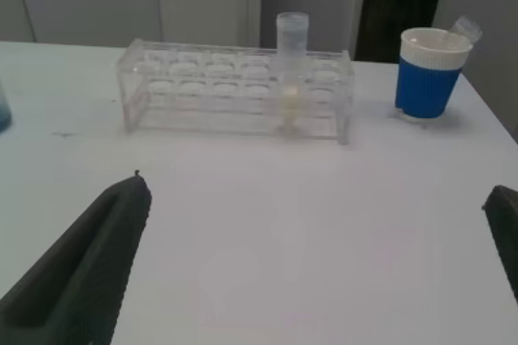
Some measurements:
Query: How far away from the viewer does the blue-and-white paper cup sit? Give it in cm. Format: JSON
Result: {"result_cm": 50.1}
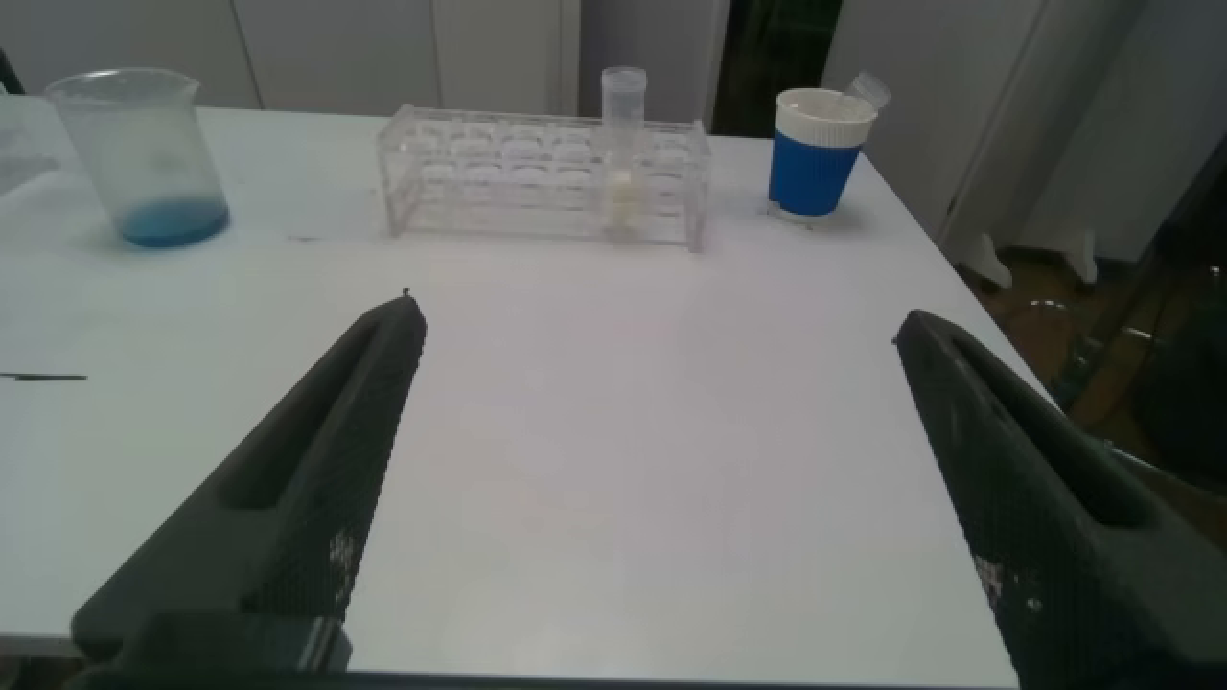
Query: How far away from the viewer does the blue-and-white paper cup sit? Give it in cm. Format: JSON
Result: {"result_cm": 50.3}
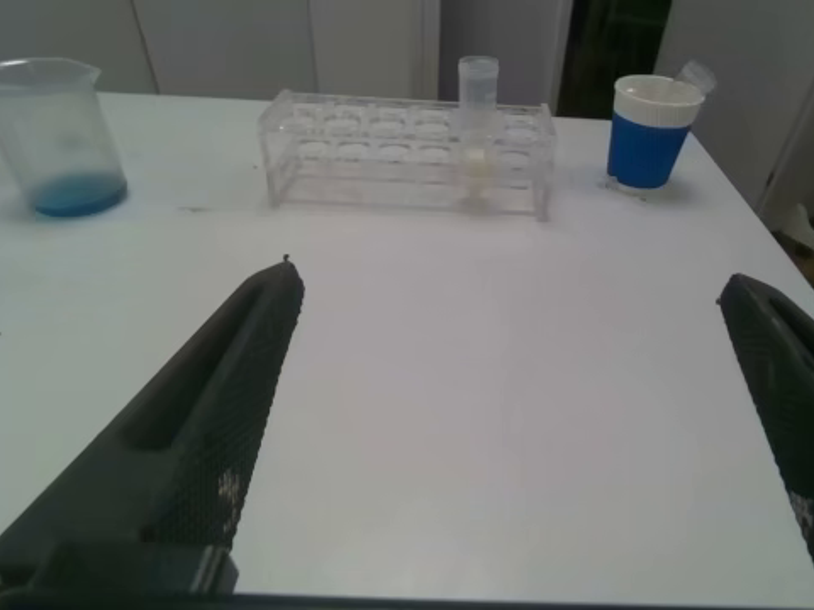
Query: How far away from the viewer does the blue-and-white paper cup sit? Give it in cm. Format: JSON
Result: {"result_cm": 49.8}
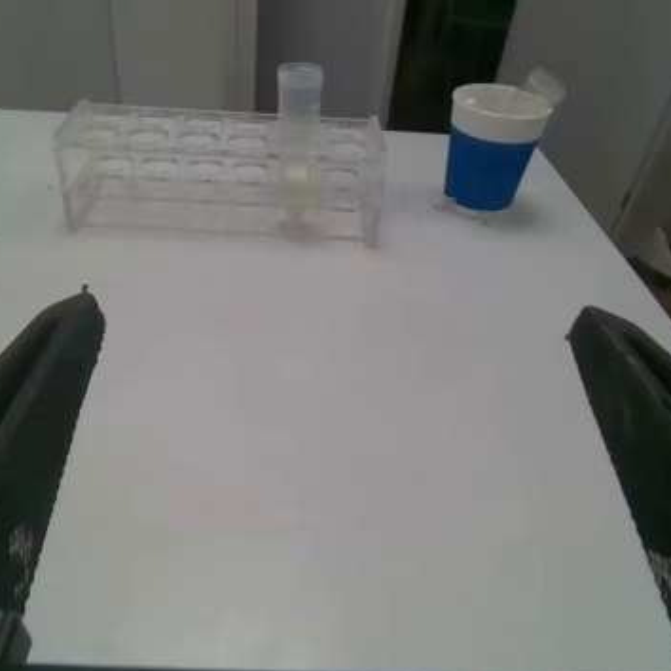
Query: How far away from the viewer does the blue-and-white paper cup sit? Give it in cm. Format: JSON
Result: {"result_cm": 45.8}
